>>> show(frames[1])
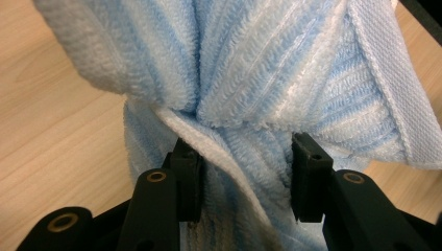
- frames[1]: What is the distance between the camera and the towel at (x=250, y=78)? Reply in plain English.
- The depth of the towel at (x=250, y=78) is 7.6 centimeters.
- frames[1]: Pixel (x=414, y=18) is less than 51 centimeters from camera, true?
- yes
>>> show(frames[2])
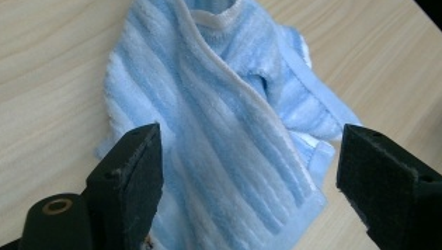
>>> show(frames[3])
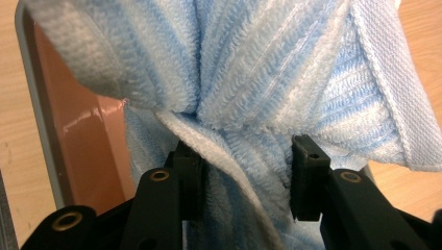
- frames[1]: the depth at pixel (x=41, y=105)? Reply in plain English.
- The distance between the lens and pixel (x=41, y=105) is 19.8 centimeters.
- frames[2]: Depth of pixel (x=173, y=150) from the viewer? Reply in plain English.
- Pixel (x=173, y=150) lies at roughly 16.4 centimeters from the camera.
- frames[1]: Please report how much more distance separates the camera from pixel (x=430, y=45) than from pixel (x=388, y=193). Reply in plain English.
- Compared with pixel (x=388, y=193), pixel (x=430, y=45) is farther from the lens by 4.9 centimeters.
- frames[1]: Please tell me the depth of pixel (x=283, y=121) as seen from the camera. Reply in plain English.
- Pixel (x=283, y=121) appears at a camera distance of 8.1 centimeters.
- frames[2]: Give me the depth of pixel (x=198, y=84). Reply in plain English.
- Pixel (x=198, y=84) has a depth from the camera of 15.9 centimeters.
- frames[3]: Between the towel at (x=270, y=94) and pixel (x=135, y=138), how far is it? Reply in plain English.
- The distance separating pixel (x=135, y=138) and the towel at (x=270, y=94) is roughly 6.2 centimeters.
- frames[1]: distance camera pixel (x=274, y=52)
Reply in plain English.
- The estimated depth of pixel (x=274, y=52) from the camera is 7.4 centimeters.
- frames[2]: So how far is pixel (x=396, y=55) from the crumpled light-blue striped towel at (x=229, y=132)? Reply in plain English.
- Between pixel (x=396, y=55) and the crumpled light-blue striped towel at (x=229, y=132), the distance is 23.8 centimeters.
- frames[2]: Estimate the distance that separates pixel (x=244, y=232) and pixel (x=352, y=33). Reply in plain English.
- Pixel (x=352, y=33) lies at a distance from pixel (x=244, y=232) of about 23.4 centimeters.
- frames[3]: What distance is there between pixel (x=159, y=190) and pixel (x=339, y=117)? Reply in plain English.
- Pixel (x=339, y=117) lies at a distance from pixel (x=159, y=190) of about 7.1 centimeters.
